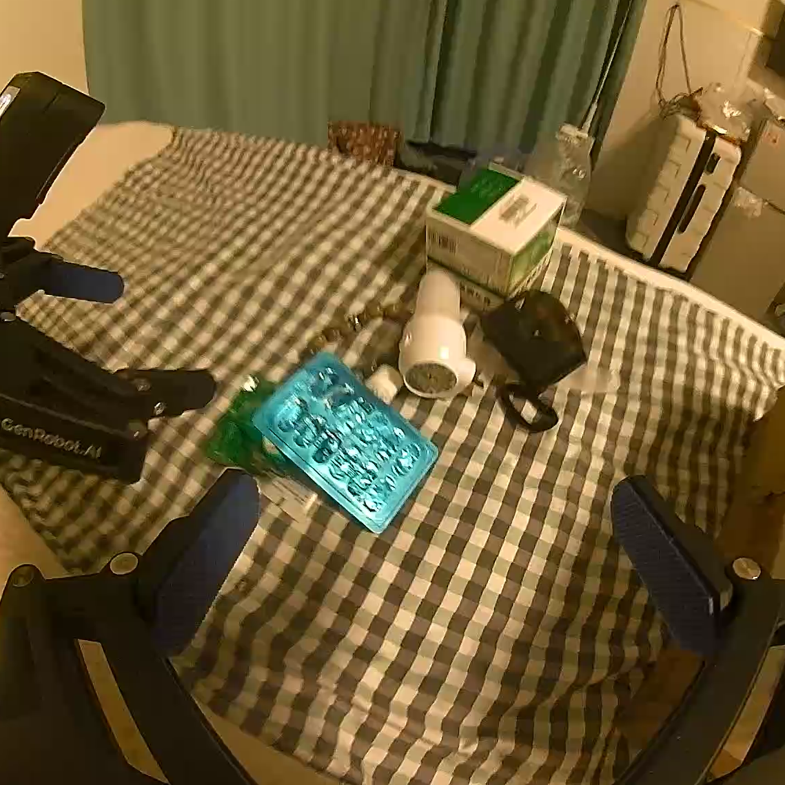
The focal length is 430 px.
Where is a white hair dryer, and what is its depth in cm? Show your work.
Pixel: (433, 341)
Opposite edges: (400, 342), (465, 328)
Size in pixels = √((465 - 400)² + (342 - 328)²) = 66 px
Physical size ≈ 4.3 cm
Distance from the camera = focal length · physical size / size in pixels = 430 · 4.3 / 66 = 28.0 cm
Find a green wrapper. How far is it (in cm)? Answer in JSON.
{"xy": [233, 433], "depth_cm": 22.9}
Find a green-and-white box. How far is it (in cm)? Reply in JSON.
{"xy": [493, 229], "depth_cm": 29.0}
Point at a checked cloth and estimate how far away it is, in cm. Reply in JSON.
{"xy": [473, 578], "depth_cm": 20.8}
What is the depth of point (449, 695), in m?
0.163
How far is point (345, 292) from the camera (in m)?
0.331
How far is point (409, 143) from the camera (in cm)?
195.4
